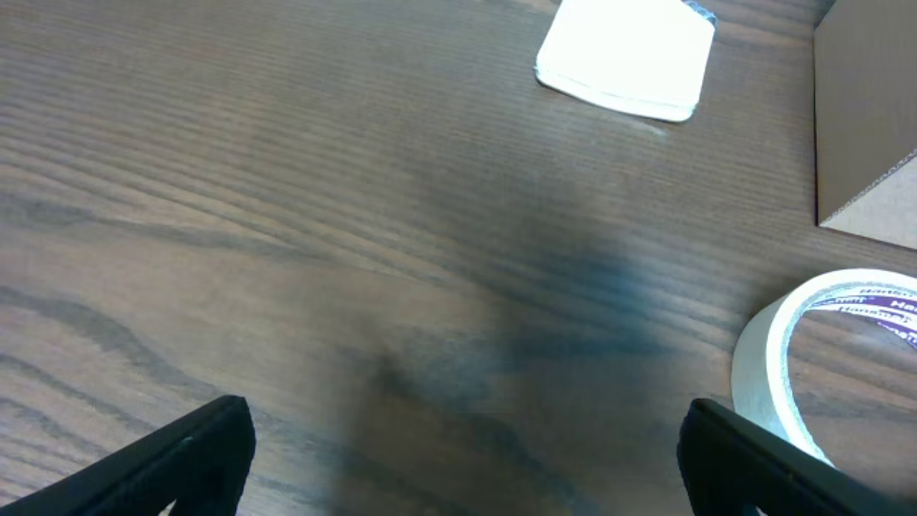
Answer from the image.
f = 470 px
The horizontal offset in the image from the tool tip to the white tape roll near x=867, y=293 is 150mm to the right.
